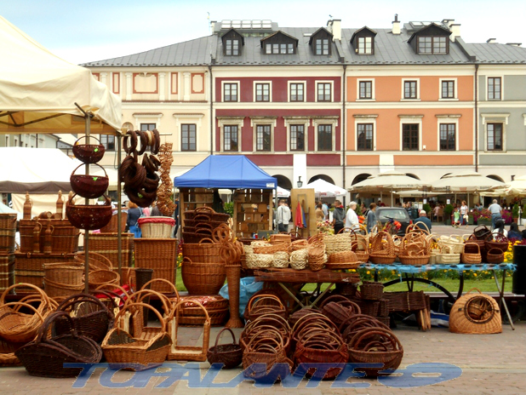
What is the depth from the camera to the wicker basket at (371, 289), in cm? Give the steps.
Opposite edges: (360, 290), (383, 290)
Actual size across the view ≈ 29.0 cm
Apparent size = 383 - 360 = 23 px
Focal length ≈ 650 px
Depth = focal length · actual size / apparent size = 650 · 29.0 / 23 = 819.6 cm
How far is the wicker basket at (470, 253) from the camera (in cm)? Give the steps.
Opposite edges: (471, 241), (471, 264)
Actual size across the view ≈ 30.2 cm
Apparent size = 264 - 241 = 23 px
Depth = focal length · actual size / apparent size = 650 · 30.2 / 23 = 853.5 cm
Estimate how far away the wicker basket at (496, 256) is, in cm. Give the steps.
Opposite edges: (486, 255), (504, 255)
Actual size across the view ≈ 24.3 cm
Apparent size = 504 - 486 = 18 px
Depth = focal length · actual size / apparent size = 650 · 24.3 / 18 = 877.5 cm
